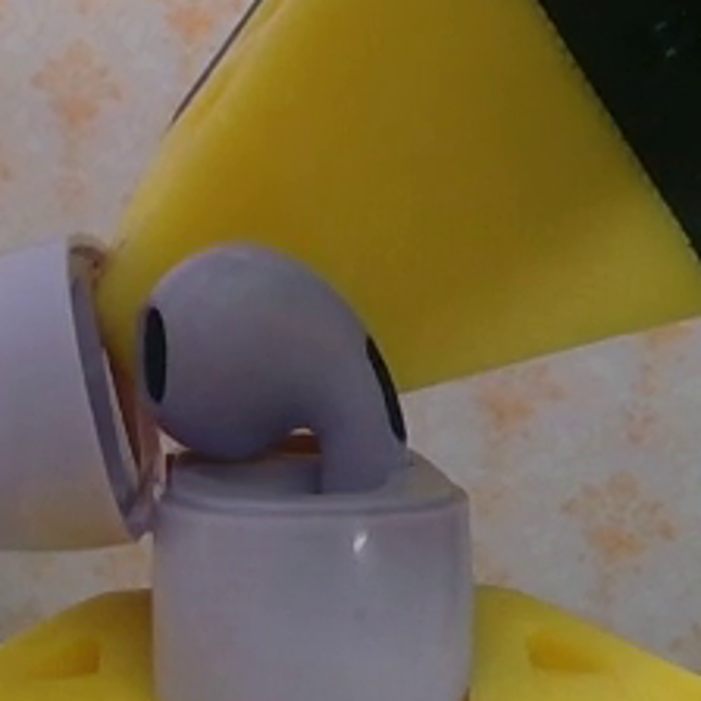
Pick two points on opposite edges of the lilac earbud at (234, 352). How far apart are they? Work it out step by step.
Actual size ~ 1.7 cm
Opposite edges: (139, 326), (396, 397)
Apparent size = sqrt((396 - 139)**2 + (397 - 326)**2) = 267 px
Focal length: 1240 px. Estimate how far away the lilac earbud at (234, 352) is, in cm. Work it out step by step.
Depth = focal length * actual size / apparent size = 1240 * 1.7 / 267 = 7.9 cm
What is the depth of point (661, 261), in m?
0.12
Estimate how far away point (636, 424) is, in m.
0.65
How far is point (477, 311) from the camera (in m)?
0.11
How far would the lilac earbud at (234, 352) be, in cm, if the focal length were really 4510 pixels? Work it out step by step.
Depth = focal length * actual size / apparent size = 4510 * 1.7 / 267 = 28.7 cm
